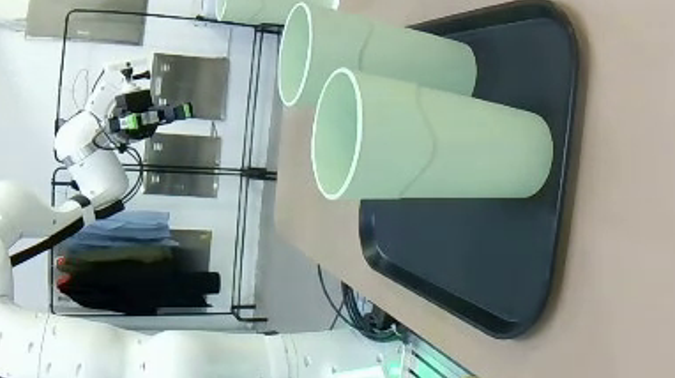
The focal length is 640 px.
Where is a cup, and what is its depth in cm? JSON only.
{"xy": [391, 138], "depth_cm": 38.5}
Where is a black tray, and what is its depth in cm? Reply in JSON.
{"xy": [477, 257], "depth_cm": 53.6}
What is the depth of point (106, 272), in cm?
409.6
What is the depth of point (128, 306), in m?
4.176
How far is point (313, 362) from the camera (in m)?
0.966
